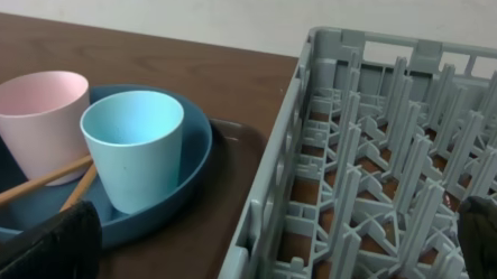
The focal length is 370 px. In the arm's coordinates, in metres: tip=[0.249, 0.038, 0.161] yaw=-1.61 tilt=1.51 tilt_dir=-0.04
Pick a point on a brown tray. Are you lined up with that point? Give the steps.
Brown tray: at (164, 266)
Where the gripper would land if it went straight down: below the image
Error right in the image ≈ -0.073 m
Error up in the image ≈ 0.111 m
Image right, in the arm's axes = (cos(yaw), sin(yaw)) = (cos(-1.61), sin(-1.61)) = (-0.039, -0.999)
Image up, in the arm's axes = (-sin(yaw), cos(yaw)) = (0.999, -0.039)
Move = error right × image right + error up × image up = -0.073 × (-0.039, -0.999) + 0.111 × (0.999, -0.039) = (0.114, 0.069) m
Target = tip + move = (0.249, 0.038) + (0.114, 0.069) = (0.363, 0.107) m
Distance to move = √(0.114² + 0.069²) = 0.133 m
Lined up (within 0.02 m)? 0.133 ≥ 0.02, so no
